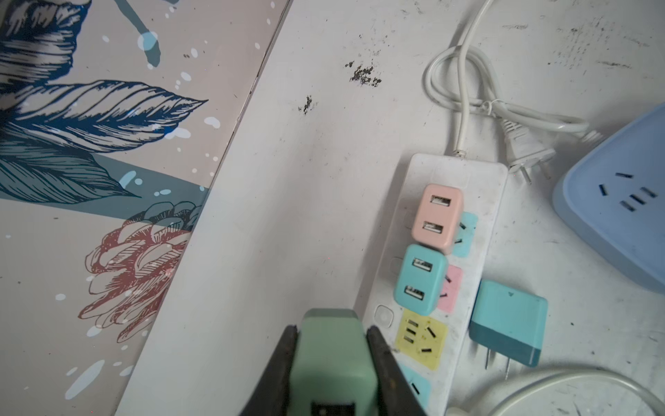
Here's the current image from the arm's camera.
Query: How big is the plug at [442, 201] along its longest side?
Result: 4.0 centimetres
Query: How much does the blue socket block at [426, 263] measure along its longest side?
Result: 4.0 centimetres
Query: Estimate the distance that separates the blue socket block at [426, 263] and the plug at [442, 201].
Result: 4.2 centimetres
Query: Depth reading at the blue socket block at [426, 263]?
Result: 16.1 centimetres
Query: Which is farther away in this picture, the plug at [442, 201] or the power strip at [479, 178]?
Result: The power strip
